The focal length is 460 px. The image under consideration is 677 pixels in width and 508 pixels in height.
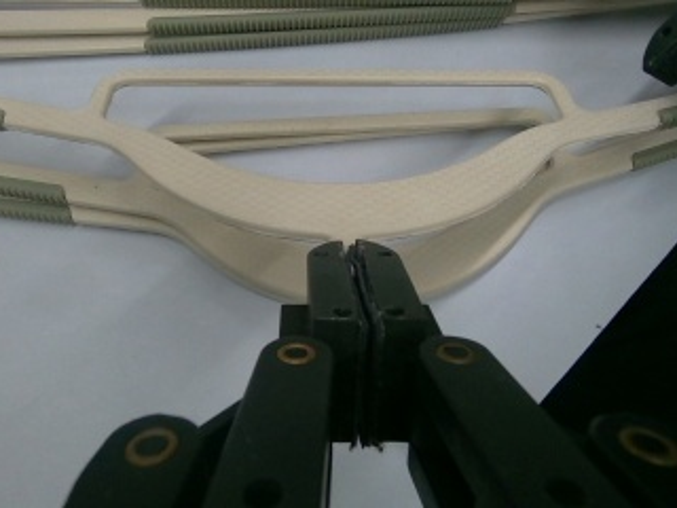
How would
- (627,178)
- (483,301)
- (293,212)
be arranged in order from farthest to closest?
(627,178)
(483,301)
(293,212)

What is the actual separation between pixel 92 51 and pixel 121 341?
11.8 centimetres

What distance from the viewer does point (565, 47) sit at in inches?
7.90

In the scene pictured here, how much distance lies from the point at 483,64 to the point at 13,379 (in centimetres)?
20.8

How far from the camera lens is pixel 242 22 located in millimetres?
182

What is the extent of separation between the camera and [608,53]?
201 millimetres

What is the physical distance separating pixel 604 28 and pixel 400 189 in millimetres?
160

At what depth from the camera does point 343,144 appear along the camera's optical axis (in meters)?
0.175

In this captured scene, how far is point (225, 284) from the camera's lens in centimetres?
15.3

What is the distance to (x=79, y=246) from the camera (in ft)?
0.498

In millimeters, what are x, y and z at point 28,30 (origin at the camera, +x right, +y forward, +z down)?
(-123, 173, -89)

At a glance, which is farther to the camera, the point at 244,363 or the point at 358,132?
the point at 358,132

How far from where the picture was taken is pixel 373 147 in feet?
0.578

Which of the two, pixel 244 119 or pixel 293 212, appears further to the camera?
pixel 244 119

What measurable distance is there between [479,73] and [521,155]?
0.223 feet

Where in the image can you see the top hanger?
(320, 195)

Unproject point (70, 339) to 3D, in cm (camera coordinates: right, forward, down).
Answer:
(-8.7, 14.2, 2.8)

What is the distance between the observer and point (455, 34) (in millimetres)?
198
